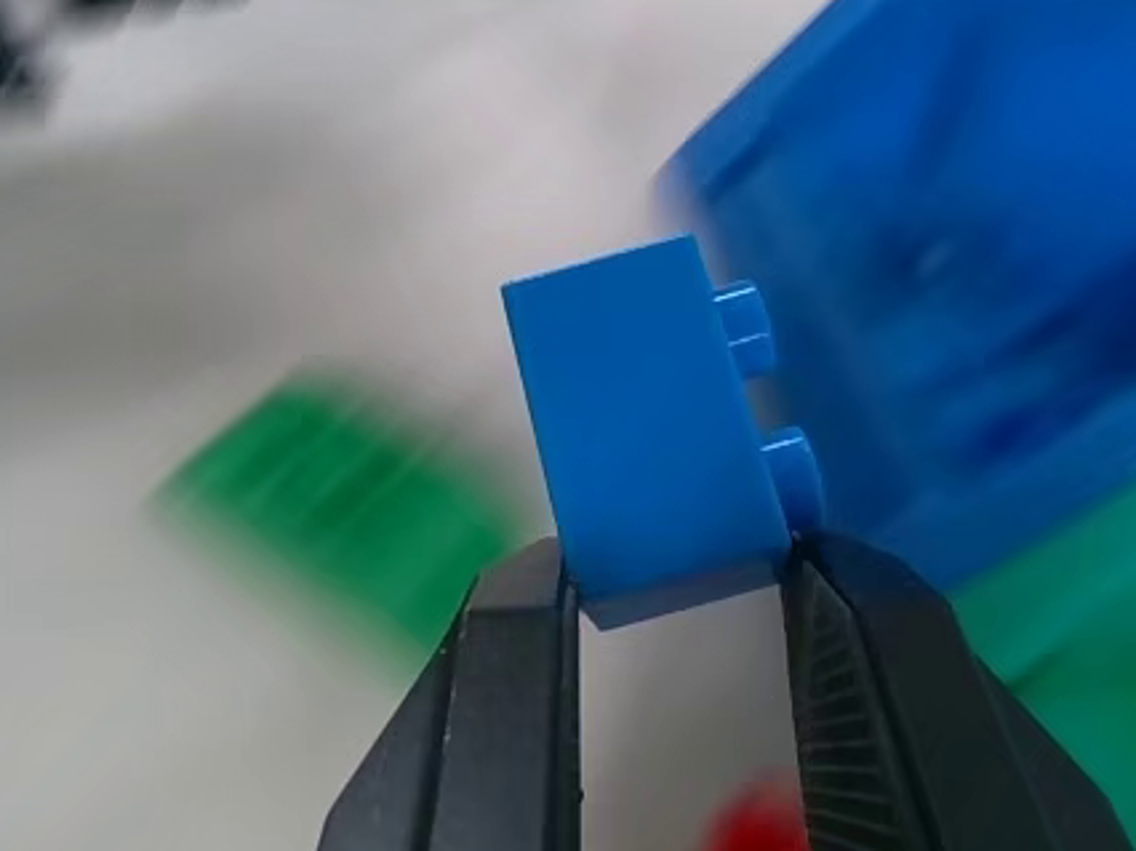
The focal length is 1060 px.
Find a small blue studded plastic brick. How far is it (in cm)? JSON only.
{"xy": [681, 502], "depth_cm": 9.5}
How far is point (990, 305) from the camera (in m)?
0.240
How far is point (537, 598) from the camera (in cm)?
8.1
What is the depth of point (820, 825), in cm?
8.3
